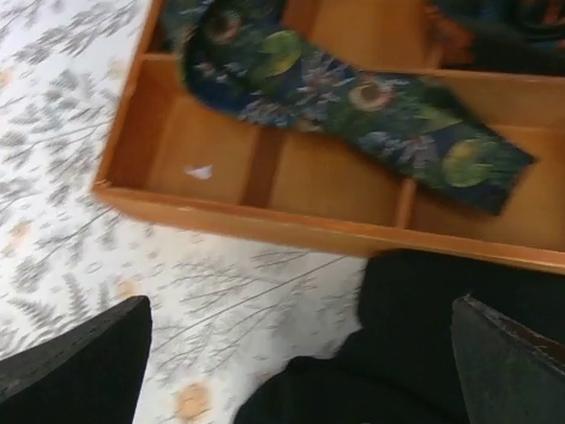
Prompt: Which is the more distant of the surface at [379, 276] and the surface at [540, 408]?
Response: the surface at [379, 276]

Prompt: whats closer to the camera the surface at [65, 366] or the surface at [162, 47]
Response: the surface at [65, 366]

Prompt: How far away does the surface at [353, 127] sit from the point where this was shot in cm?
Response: approx. 25.2 centimetres

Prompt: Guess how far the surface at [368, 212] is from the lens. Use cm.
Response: approx. 29.3 centimetres

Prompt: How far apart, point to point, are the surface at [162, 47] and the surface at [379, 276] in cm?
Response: approx. 18.9 centimetres

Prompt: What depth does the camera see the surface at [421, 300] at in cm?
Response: approx. 23.1 centimetres

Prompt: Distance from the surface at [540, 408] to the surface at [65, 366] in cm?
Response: approx. 8.7 centimetres

